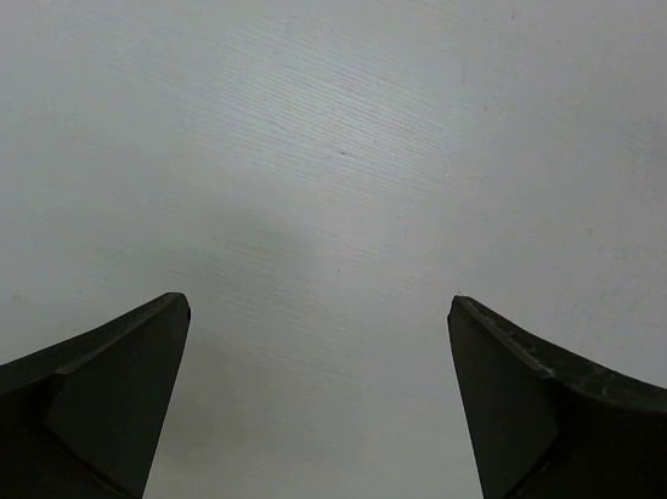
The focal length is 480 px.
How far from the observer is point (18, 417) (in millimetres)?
73

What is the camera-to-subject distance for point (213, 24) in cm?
32.5

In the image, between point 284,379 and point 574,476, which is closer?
point 574,476

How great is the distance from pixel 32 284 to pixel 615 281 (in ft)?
1.455

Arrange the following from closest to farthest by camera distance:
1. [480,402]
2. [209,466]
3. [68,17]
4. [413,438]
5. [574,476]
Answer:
[574,476] < [480,402] < [68,17] < [209,466] < [413,438]

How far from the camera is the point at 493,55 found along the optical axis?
36.0cm

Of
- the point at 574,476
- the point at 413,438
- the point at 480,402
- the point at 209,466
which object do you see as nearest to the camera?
the point at 574,476

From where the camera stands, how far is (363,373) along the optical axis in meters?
0.363

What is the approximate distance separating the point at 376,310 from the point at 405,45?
19.6cm

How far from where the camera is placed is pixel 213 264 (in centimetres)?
33.7

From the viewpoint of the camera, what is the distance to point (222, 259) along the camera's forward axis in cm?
33.8

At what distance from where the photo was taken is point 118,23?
0.315m

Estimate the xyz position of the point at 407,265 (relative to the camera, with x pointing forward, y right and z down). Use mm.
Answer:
(362, 56, 12)

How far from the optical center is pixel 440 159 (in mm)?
360

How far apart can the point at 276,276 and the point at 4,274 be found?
0.181 meters

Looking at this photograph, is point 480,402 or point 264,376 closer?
point 480,402

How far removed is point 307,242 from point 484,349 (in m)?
0.242

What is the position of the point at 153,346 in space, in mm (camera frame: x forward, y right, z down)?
(125, -47, 26)

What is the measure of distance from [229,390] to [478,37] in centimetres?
32.1

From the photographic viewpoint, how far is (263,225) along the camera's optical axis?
341 millimetres

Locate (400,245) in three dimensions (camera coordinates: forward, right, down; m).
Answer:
(0.360, 0.050, -0.003)

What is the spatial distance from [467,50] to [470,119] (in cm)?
5.1
